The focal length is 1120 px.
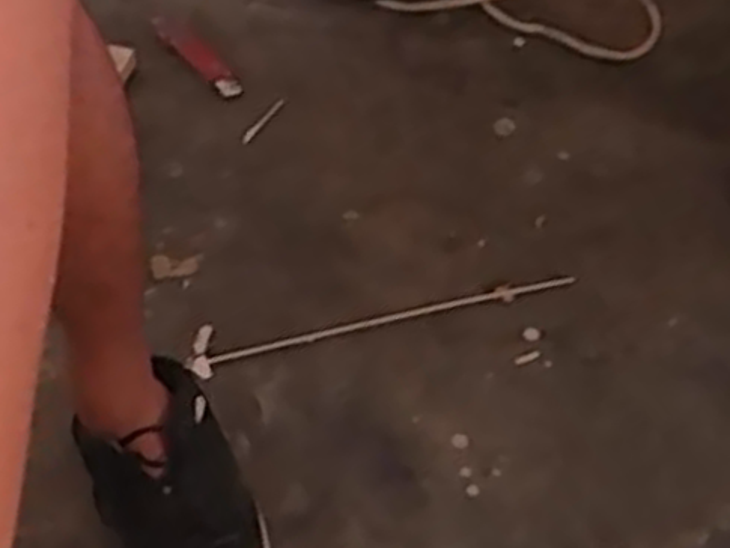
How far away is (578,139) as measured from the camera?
45.73 inches

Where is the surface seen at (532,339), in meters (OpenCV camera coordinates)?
(0.146, 0.058, 0.990)

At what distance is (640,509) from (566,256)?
0.863 ft

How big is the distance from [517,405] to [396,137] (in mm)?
340

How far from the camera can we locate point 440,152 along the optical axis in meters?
1.144

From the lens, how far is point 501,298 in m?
1.011

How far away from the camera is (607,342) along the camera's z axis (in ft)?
3.242

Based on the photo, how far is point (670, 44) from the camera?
124.9 cm

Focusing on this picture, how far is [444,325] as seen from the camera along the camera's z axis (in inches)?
39.24

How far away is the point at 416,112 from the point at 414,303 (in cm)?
25.8

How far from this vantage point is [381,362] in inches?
38.39

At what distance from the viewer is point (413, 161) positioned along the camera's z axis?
114.0 cm

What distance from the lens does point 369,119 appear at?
1184 millimetres

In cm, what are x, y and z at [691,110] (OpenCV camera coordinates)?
(33.2, -16.6, 115.5)

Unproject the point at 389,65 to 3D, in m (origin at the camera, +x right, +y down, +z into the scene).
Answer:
(0.026, -0.227, 1.231)
